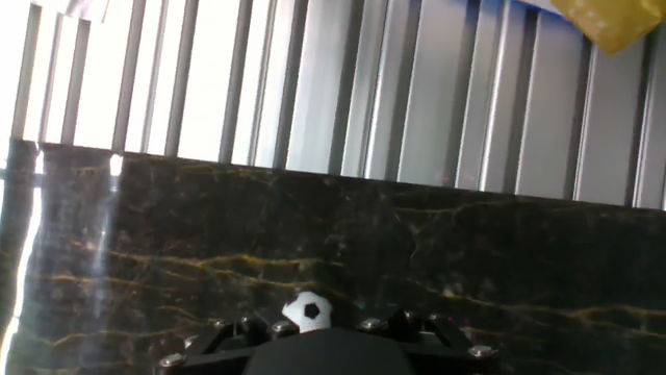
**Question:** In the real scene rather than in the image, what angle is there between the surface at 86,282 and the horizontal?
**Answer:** 0°

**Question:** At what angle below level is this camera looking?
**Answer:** 85°

